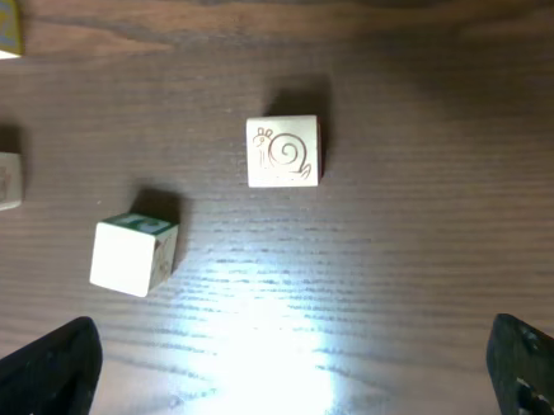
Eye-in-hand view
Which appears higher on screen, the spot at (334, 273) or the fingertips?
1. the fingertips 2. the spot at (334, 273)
2
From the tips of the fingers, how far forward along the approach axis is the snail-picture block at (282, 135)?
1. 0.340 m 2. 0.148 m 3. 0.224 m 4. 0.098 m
4
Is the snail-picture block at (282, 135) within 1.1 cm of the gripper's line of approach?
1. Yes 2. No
2
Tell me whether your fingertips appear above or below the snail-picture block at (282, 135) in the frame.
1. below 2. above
1
